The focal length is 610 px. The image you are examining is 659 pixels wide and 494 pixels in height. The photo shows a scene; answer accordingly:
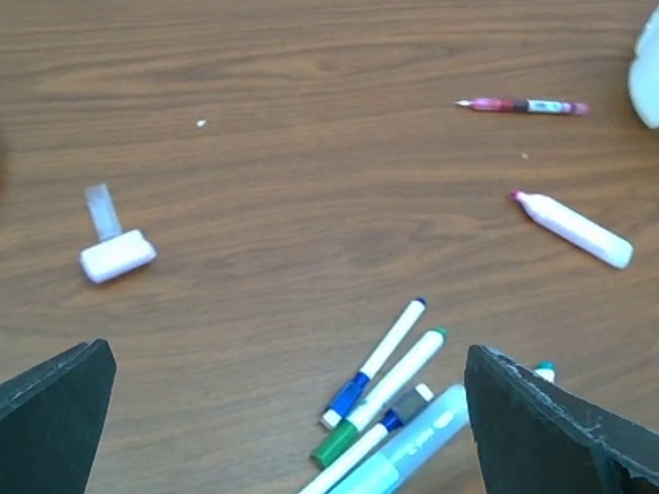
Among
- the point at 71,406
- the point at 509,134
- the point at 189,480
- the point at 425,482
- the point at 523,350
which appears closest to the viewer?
the point at 71,406

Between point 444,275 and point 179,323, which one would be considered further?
point 444,275

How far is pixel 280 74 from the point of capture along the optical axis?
0.50 metres

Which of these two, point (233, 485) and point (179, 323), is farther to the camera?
point (179, 323)

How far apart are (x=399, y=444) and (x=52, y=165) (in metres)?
0.30

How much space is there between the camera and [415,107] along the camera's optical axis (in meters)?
0.52

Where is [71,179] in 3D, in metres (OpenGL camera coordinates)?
(-0.177, 0.046, -0.417)

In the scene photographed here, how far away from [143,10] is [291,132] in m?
0.17

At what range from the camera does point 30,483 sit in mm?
104

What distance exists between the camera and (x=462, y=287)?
17.45 inches

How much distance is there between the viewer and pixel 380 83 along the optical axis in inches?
20.46

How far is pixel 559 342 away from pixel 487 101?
0.22 metres

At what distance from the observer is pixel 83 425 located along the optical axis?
0.13 metres

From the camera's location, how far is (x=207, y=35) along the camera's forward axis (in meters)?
0.51

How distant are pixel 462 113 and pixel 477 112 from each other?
0.051 ft

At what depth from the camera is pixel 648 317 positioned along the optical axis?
1.531ft

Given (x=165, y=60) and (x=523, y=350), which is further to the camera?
(x=165, y=60)

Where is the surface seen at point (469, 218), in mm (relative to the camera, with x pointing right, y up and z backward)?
(108, 22, -473)

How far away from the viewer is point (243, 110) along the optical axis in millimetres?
476

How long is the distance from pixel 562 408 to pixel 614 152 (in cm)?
50.0

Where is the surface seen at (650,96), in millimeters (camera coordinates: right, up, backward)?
(282, 132, -540)

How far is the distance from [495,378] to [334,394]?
0.886 ft

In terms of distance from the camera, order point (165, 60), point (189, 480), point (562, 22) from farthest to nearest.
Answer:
point (562, 22), point (165, 60), point (189, 480)
